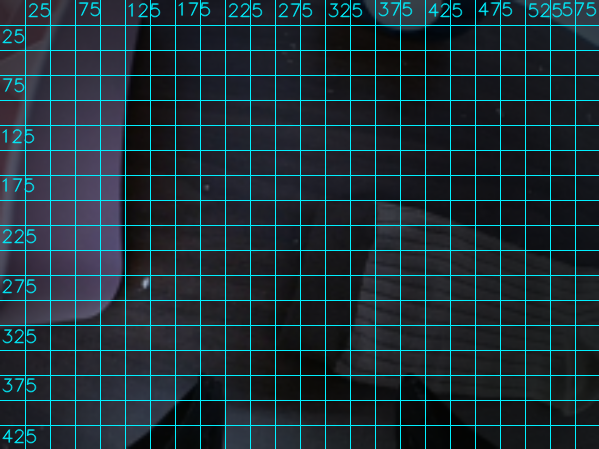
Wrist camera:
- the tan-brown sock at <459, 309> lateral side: Right
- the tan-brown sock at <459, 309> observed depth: 139 mm
